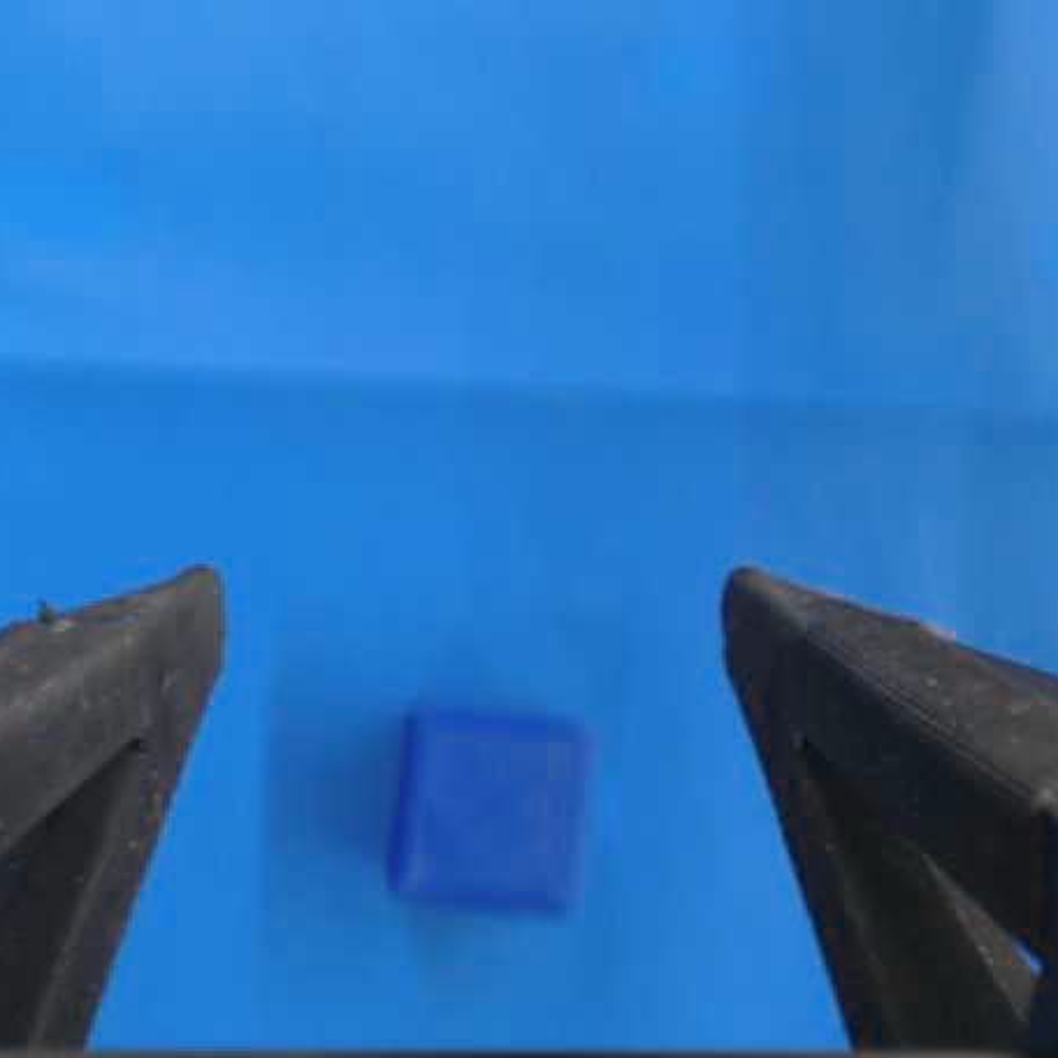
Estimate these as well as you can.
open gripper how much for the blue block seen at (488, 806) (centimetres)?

Something like 4.4cm.

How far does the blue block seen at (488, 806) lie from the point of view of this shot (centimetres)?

It's about 30.9cm away.

